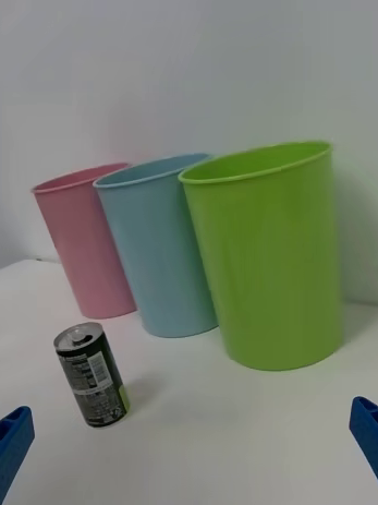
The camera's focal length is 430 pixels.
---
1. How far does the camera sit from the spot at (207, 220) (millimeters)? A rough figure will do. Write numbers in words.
four hundred thirty-six millimetres
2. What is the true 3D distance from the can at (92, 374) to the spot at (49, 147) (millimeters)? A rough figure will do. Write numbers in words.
five hundred ninety-eight millimetres
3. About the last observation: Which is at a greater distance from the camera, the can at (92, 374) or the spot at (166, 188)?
the spot at (166, 188)
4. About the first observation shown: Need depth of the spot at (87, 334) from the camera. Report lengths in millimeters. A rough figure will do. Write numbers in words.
four hundred thirty-seven millimetres
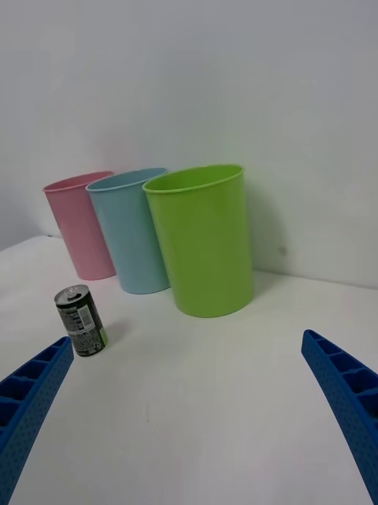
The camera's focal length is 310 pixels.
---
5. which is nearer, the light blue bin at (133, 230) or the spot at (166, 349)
the spot at (166, 349)
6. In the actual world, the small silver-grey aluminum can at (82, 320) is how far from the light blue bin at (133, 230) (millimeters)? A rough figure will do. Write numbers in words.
one hundred eighty-eight millimetres
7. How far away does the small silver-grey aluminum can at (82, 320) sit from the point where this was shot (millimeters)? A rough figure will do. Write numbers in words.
four hundred fifty-eight millimetres
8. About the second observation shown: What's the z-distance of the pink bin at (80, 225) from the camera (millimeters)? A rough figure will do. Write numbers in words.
six hundred sixty-two millimetres
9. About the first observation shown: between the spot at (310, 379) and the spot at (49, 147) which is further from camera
the spot at (49, 147)
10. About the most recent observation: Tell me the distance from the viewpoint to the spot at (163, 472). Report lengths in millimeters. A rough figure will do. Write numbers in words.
three hundred six millimetres
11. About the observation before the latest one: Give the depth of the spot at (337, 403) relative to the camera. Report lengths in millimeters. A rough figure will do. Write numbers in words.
four hundred four millimetres
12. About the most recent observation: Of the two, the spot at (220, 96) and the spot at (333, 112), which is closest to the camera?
the spot at (333, 112)
